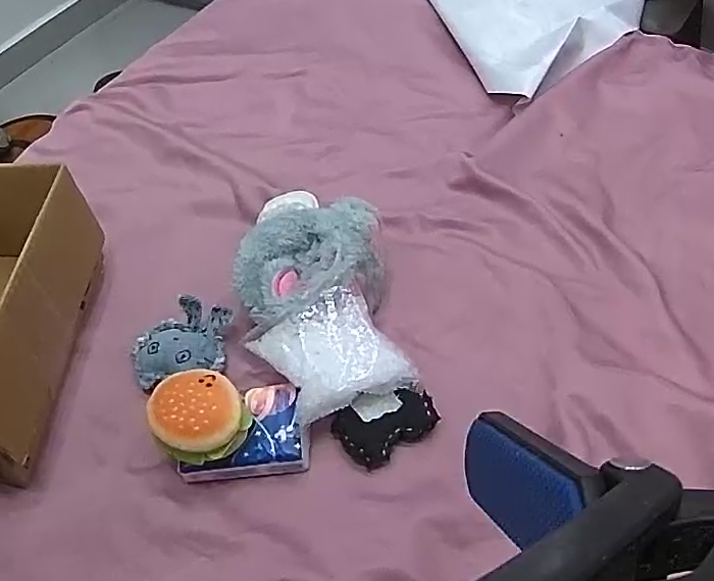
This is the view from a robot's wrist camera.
### quick q: the spot at pixel <123, 10> under 300 centimetres from the cam?
(A) No
(B) Yes
(B) Yes

### quick q: the spot at pixel <452, 435> under 70 centimetres from the cam?
(A) Yes
(B) No
(A) Yes

### quick q: the spot at pixel <481, 352> under 100 centimetres from the cam?
(A) Yes
(B) No
(A) Yes

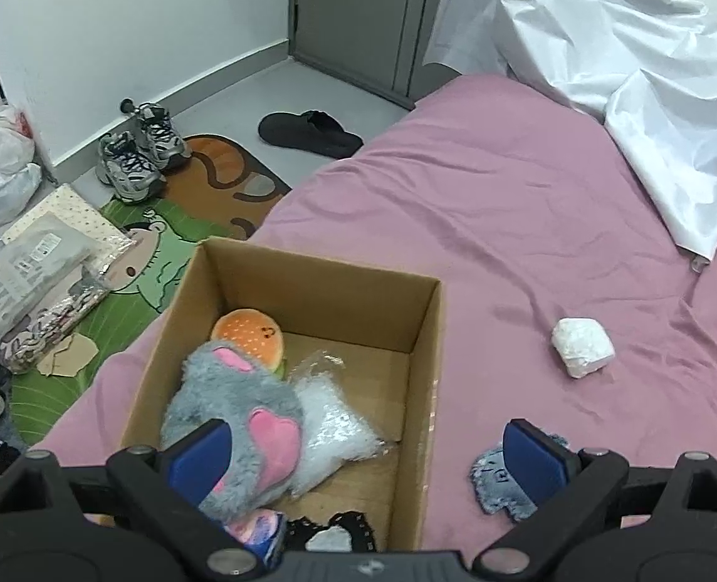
### quick q: the spot at pixel <609, 317> under 25 centimetres from the cam?
(A) No
(B) Yes
(A) No

### quick q: the spot at pixel <434, 70> under 300 centimetres from the cam?
(A) Yes
(B) No
(A) Yes

### quick q: the spot at pixel <464, 258> under 66 centimetres from the cam?
(A) Yes
(B) No
(A) Yes

